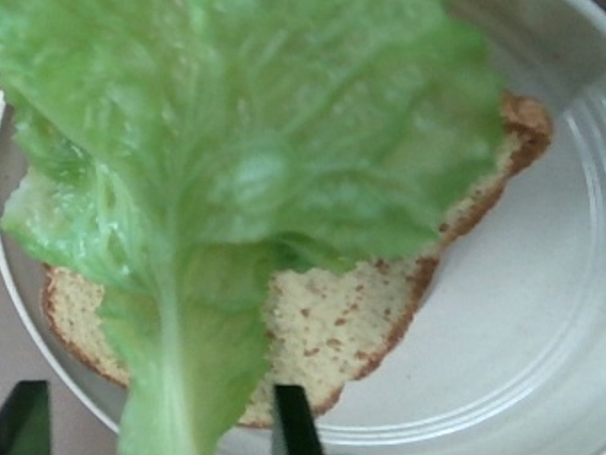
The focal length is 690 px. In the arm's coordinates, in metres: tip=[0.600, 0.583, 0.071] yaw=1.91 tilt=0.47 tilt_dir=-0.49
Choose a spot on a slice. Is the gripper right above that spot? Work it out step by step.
Slice: pixel (347, 317)
Going straight down, the gripper lands at: (163, 420)
Gap right in the image ≈ 0.035 m
Gap up in the image ≈ 0.003 m
Image right, in the arm's axes = (cos(yaw), sin(yaw)) = (cos(1.91), sin(1.91)) = (-0.333, 0.943)
Image up, in the arm's axes = (-sin(yaw), cos(yaw)) = (-0.943, -0.333)
Move = gap right * image right + gap up * image up = 0.035 * (-0.333, 0.943) + 0.003 * (-0.943, -0.333) = (-0.014, 0.032) m
Target = tip + move = (0.600, 0.583) + (-0.014, 0.032) = (0.586, 0.615) m
Distance to move = sqrt((-0.014)^2 + 0.032^2) = 0.035 m
Lined up (within 0.02 m)? 0.035 >= 0.02, so no
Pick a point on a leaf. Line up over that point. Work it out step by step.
Leaf: pixel (223, 96)
Going straight down, the gripper lands at: (163, 420)
Gap right in the image ≈ 0.009 m
Gap up in the image ≈ 0.076 m
Image right, in the arm's axes = (cos(yaw), sin(yaw)) = (cos(1.91), sin(1.91)) = (-0.333, 0.943)
Image up, in the arm's axes = (-sin(yaw), cos(yaw)) = (-0.943, -0.333)
Move = gap right * image right + gap up * image up = 0.009 * (-0.333, 0.943) + 0.076 * (-0.943, -0.333) = (-0.075, -0.017) m
Target = tip + move = (0.600, 0.583) + (-0.075, -0.017) = (0.525, 0.566) m
Distance to move = sqrt((-0.075)^2 + (-0.017)^2) = 0.077 m
Lined up before the move (within 0.02 m)? 0.077 >= 0.02, so no
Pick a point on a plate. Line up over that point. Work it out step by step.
Plate: pixel (596, 272)
Going straight down, the gripper lands at: (163, 420)
Gap right in the image ≈ 0.097 m
Gap up in the image ≈ 0.021 m
Image right, in the arm's axes = (cos(yaw), sin(yaw)) = (cos(1.91), sin(1.91)) = (-0.333, 0.943)
Image up, in the arm's axes = (-sin(yaw), cos(yaw)) = (-0.943, -0.333)
Move = gap right * image right + gap up * image up = 0.097 * (-0.333, 0.943) + 0.021 * (-0.943, -0.333) = (-0.052, 0.084) m
Target = tip + move = (0.600, 0.583) + (-0.052, 0.084) = (0.548, 0.667) m
Distance to move = sqrt((-0.052)^2 + 0.084^2) = 0.099 m
Lined up before the move (within 0.02 m)? 0.099 >= 0.02, so no
